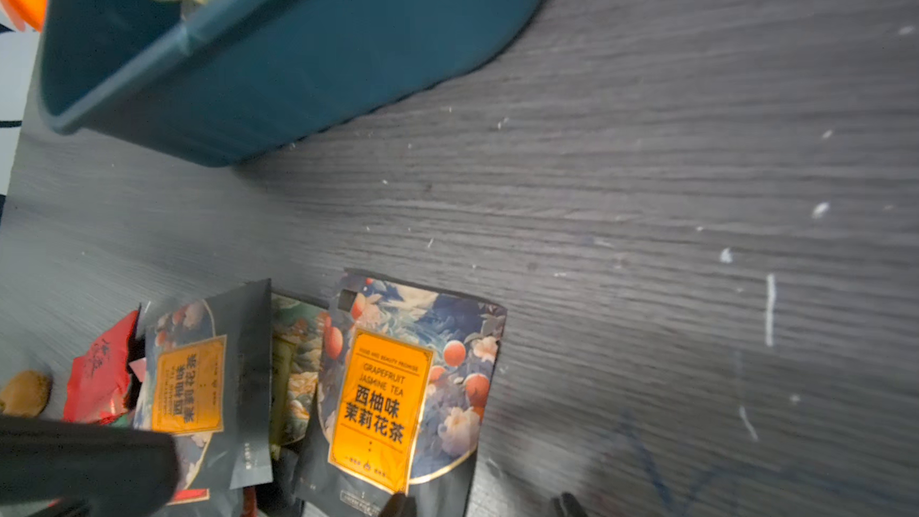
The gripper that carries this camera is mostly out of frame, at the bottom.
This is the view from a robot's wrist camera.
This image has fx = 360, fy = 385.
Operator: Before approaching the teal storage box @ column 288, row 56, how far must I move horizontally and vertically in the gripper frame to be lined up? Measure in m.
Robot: left by 0.067 meters, up by 0.103 meters
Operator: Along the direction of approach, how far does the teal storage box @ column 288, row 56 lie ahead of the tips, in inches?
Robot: 2.9 inches
